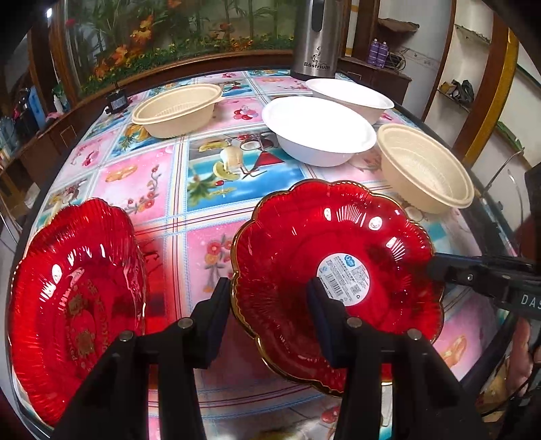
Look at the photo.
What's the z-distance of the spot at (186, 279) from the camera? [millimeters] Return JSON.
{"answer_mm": 147}
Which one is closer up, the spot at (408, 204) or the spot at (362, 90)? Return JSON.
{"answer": "spot at (408, 204)"}
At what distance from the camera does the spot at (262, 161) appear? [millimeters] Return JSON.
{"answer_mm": 227}
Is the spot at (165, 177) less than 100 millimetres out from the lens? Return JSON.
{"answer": false}
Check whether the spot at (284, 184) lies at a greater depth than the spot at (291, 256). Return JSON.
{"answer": true}
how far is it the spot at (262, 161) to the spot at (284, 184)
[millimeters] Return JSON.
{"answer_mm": 43}
